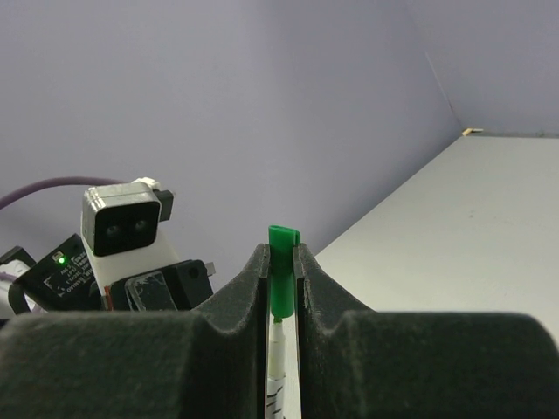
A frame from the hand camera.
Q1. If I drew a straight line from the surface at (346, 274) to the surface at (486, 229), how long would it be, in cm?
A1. 24.7 centimetres

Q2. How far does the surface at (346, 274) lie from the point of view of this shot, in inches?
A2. 25.3 inches

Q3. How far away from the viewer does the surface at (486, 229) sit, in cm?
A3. 52.1 centimetres

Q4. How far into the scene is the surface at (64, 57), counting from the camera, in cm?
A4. 57.3 centimetres

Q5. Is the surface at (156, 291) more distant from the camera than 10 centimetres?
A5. Yes

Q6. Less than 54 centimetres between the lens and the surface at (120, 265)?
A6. Yes

